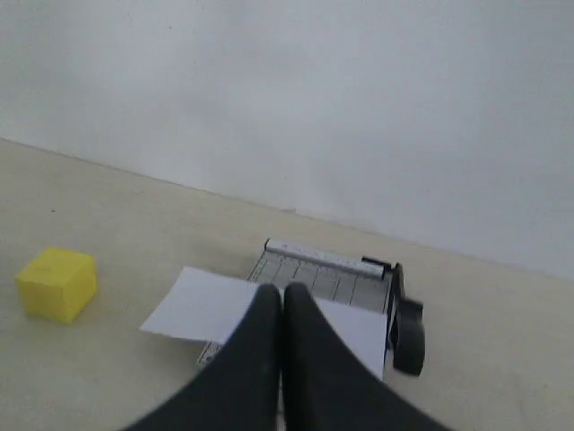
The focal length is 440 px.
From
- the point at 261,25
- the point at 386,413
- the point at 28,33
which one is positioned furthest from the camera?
the point at 28,33

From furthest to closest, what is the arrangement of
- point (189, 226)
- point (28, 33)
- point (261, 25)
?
1. point (28, 33)
2. point (189, 226)
3. point (261, 25)

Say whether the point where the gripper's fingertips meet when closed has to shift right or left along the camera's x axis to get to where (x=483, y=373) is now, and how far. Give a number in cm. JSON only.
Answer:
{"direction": "right", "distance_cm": 22.9}

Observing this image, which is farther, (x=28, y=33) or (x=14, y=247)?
(x=28, y=33)

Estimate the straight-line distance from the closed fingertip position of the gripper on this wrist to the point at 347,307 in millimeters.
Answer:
438

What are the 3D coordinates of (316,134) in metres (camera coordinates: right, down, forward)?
(0.052, -0.087, 0.679)

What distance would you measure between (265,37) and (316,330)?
1.929 ft

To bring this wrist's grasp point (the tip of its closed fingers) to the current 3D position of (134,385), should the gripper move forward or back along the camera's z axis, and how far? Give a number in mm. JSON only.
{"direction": "forward", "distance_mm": 352}

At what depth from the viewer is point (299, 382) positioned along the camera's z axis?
0.077 meters

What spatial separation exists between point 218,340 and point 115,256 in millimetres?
250

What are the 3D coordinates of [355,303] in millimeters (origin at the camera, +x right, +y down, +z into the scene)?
(90, 139, 545)

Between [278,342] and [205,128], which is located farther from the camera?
[205,128]

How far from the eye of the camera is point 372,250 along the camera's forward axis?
70.1cm

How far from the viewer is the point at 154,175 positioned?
0.850 metres

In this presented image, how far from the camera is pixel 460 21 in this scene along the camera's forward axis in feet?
1.719

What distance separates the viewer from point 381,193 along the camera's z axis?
692 mm

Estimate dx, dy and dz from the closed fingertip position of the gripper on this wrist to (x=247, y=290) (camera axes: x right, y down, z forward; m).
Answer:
(-0.044, 0.090, 0.434)

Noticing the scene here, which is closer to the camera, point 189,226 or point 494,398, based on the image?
point 494,398

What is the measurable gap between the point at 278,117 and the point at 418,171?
225 mm

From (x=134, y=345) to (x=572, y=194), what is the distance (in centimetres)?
58.3

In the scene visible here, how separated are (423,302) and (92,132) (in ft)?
2.166

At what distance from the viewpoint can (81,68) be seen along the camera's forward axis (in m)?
0.782

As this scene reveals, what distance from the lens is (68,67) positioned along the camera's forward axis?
791 mm

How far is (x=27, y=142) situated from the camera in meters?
0.934

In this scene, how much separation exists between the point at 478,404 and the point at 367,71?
41.6 cm

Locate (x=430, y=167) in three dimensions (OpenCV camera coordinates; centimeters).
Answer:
(21.3, -3.3, 63.8)

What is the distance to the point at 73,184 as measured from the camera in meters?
0.808
